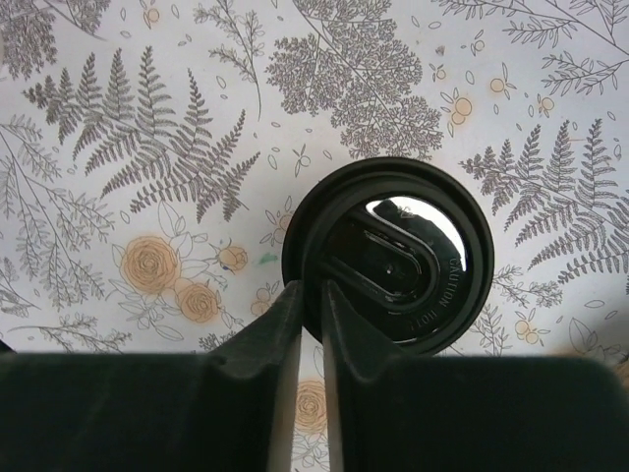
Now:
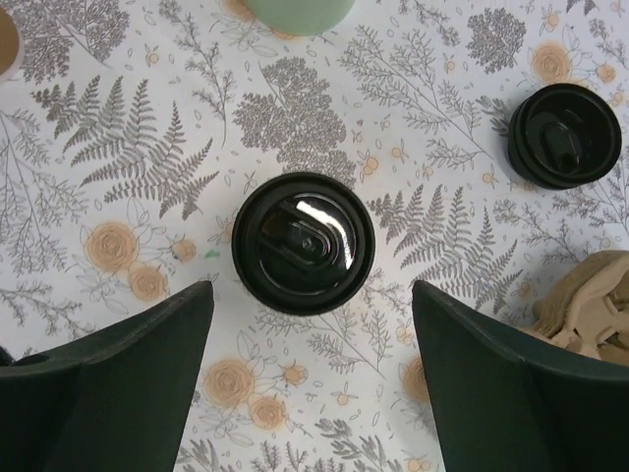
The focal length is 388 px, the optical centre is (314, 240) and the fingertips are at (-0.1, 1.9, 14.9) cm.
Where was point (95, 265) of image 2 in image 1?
[136, 288]
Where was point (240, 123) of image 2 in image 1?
[277, 82]
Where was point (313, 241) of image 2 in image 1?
[401, 264]
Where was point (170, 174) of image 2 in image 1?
[201, 166]
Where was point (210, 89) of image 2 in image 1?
[232, 44]
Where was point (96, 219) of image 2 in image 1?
[127, 235]
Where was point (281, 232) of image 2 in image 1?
[354, 254]
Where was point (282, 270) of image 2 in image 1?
[363, 309]
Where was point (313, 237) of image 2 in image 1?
[401, 258]
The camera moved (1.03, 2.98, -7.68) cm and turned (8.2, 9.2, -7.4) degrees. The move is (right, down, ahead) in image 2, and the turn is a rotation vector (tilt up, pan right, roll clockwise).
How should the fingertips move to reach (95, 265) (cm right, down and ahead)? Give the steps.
Same point in image 1: (136, 288)
Lens distortion: small
With the camera's turn undone = (136, 288) rotated by (-8.2, -9.2, 7.4) degrees = (39, 322)
Disparity in y = 322 − 265 = 57 px
Pixels from centre = 322 − 240 = 82 px
Depth = (focal length × move down − pixels from centre × move ahead) / disparity = (388 × 2.98 − 82 × (-7.68)) / 57 = (1156.24 − (-629.76)) / 57 = 1786 / 57 = 31.3 cm
Right of the camera ≈ -17.9 cm
Down from the camera ≈ 2.0 cm
Offset = (right, down, depth) − fingertips = (-17.9, 2.0, 31.3) − (-0.1, 1.9, 14.9) = (-17.8, 0.1, 16.4) cm
Would closing now pinch that exact spot? no
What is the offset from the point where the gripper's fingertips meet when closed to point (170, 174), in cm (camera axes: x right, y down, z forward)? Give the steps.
Same point in image 1: (201, 166)
Lens distortion: small
With the camera's turn undone = (201, 166) rotated by (-8.2, -9.2, 7.4) degrees = (140, 201)
Disparity in x = 140 − 170 = -30 px
Pixels from centre = 140 − 314 = -174 px
Depth = (focal length × move right − pixels from centre × move ahead) / disparity = (388 × 1.03 − (-174) × (-7.68)) / (-30) = (399.64 − 1336.32) / (-30) = -936.68 / (-30) = 31.2 cm
Right of the camera = (x − centre x) × depth / focal length = (170 − 314) × 31.2 / 388 = -11.6 cm
Down from the camera = (y − centre y) × depth / focal length = (174 − 240) × 31.2 / 388 = -5.3 cm
Offset = (right, down, depth) − fingertips = (-11.6, -5.3, 31.2) − (-0.1, 1.9, 14.9) = (-11.5, -7.2, 16.3) cm
Would closing now pinch that exact spot? no
